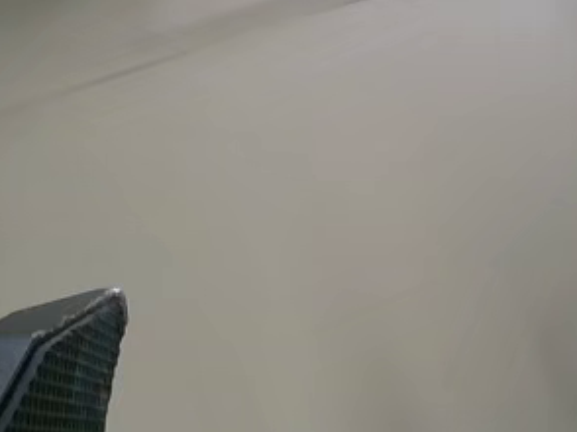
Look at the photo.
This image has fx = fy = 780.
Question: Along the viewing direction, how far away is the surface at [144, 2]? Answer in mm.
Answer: 358 mm

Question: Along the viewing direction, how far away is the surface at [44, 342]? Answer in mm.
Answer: 76 mm

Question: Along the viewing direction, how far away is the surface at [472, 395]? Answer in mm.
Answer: 204 mm

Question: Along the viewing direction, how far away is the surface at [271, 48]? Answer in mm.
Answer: 315 mm

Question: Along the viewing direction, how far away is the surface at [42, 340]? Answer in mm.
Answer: 76 mm

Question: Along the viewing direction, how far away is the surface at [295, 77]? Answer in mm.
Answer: 300 mm

